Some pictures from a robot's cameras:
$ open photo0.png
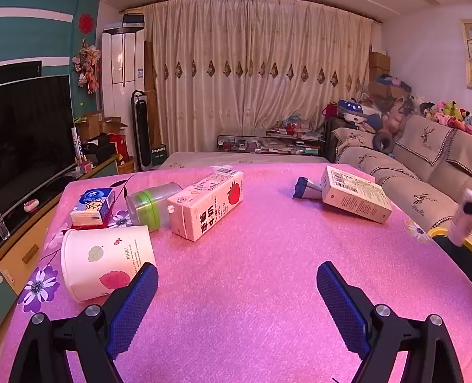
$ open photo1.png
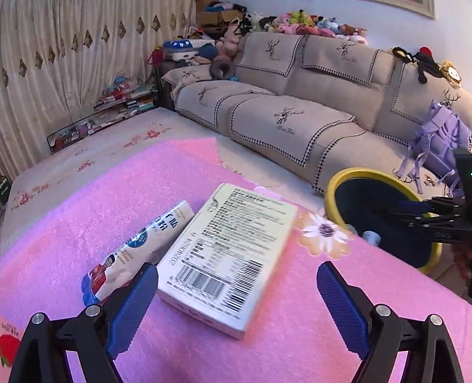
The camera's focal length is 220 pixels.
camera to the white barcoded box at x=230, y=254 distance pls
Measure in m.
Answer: ~0.14 meters
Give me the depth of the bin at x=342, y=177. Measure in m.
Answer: ~0.34 meters
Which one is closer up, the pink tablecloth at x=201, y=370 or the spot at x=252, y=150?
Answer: the pink tablecloth at x=201, y=370
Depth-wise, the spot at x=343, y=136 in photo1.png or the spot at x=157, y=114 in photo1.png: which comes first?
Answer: the spot at x=343, y=136 in photo1.png
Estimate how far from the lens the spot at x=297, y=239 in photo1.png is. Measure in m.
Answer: ~0.19 meters
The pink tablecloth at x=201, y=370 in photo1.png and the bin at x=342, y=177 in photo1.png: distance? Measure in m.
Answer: ~0.34 meters
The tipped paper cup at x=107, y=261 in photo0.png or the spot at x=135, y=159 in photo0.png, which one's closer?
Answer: the tipped paper cup at x=107, y=261 in photo0.png
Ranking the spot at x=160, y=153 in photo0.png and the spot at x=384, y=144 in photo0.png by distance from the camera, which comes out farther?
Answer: the spot at x=160, y=153 in photo0.png
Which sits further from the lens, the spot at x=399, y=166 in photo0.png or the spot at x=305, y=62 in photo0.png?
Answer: the spot at x=305, y=62 in photo0.png
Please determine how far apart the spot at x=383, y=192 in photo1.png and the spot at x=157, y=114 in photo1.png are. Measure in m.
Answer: ~1.98 meters
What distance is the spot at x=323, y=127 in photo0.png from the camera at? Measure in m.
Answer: ~2.52 meters
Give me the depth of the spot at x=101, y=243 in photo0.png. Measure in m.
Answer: ~0.15 meters
